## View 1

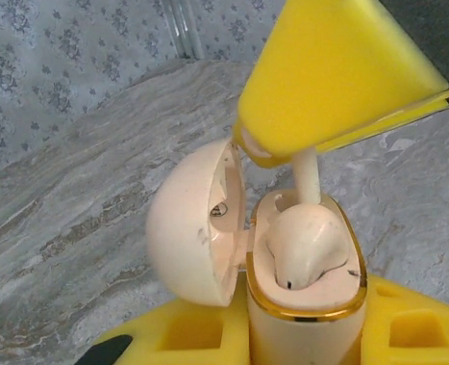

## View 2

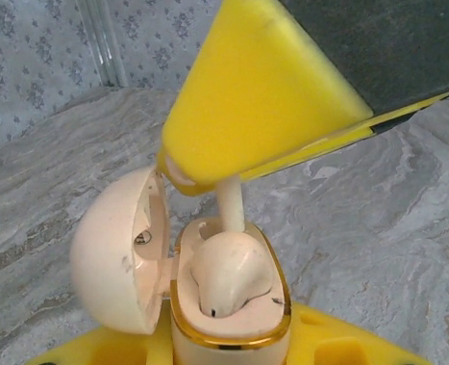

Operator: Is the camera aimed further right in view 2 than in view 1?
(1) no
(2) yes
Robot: (2)
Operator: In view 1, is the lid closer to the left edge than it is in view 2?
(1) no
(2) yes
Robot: (1)
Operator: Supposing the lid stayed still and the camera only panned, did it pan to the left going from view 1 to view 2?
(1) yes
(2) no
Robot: (2)
